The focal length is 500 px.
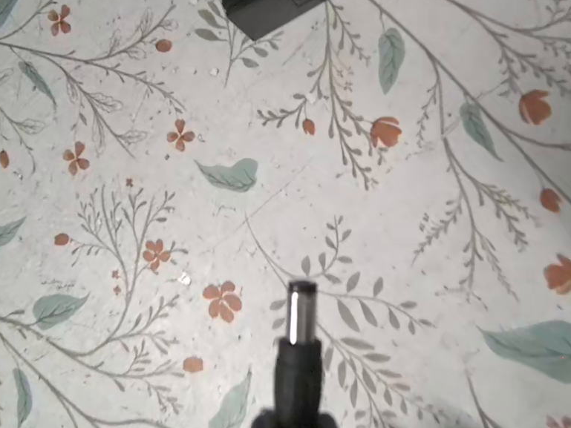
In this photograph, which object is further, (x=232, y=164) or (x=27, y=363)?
(x=27, y=363)

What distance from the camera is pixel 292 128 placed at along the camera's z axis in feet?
0.661

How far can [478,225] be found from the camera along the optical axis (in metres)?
0.182

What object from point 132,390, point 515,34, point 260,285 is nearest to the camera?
point 515,34

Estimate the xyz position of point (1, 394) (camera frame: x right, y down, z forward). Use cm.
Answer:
(-13.6, 7.9, 25.3)

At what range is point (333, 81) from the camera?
19.5 centimetres

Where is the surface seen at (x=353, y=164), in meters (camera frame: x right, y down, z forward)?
(0.027, -0.019, 0.195)

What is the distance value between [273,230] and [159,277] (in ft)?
0.185

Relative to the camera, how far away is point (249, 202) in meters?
0.209

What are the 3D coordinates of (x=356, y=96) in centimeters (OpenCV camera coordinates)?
(2.8, -4.4, 19.3)

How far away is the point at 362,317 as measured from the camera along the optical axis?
198 millimetres

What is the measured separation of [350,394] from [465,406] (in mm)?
42

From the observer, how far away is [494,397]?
0.185 metres

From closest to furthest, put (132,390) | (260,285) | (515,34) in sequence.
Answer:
(515,34) < (260,285) < (132,390)

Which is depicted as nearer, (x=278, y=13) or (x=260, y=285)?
(x=278, y=13)

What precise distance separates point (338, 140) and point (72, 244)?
0.433 feet

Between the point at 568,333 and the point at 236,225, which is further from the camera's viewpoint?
the point at 236,225

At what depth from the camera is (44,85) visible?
0.237 metres

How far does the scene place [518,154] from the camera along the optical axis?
0.176 meters

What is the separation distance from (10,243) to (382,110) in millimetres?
186

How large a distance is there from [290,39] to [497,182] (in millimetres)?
96

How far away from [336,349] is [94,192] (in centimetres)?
12.6

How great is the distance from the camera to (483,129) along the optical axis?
17.9 centimetres
